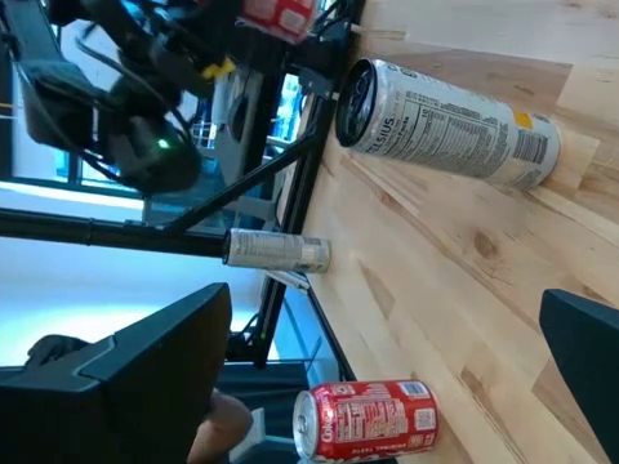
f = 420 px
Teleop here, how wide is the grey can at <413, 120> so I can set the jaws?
5.2 cm, roughly.
